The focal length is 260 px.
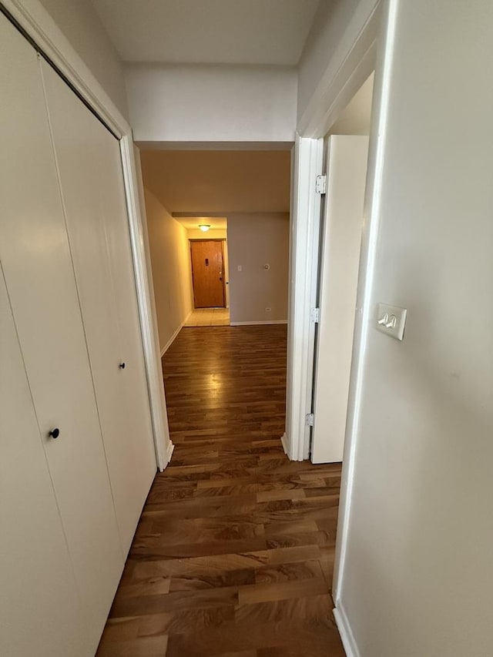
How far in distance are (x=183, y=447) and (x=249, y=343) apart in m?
2.64

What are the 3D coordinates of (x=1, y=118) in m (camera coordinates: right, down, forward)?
(-0.61, -0.52, 0.64)

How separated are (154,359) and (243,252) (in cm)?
425

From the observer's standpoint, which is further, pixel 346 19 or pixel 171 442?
pixel 171 442

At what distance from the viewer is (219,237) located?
8.03 metres

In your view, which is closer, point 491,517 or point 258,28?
point 491,517

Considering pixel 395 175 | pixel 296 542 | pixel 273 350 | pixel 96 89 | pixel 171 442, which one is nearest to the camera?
pixel 395 175

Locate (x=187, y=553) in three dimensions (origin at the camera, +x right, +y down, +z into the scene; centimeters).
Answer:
(-30, 115, 130)

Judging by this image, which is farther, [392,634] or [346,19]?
[346,19]

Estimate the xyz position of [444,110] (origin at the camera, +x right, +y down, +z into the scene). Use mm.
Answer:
(389, -428, 501)

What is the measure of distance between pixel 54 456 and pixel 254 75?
2045 millimetres

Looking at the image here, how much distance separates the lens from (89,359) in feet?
3.32

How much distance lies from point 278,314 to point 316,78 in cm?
485

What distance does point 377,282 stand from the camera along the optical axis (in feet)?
2.45

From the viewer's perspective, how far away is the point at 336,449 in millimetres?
1857

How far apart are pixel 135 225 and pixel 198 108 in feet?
2.50

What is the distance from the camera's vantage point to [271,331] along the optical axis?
5.28 metres

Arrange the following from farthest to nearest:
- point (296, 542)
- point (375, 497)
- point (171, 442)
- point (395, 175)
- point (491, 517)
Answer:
point (171, 442), point (296, 542), point (375, 497), point (395, 175), point (491, 517)

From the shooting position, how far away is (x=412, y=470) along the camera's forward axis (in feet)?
2.05

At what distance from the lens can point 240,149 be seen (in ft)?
5.37

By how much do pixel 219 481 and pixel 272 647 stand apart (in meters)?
0.82

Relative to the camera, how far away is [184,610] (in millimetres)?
1089

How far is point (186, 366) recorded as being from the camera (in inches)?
145
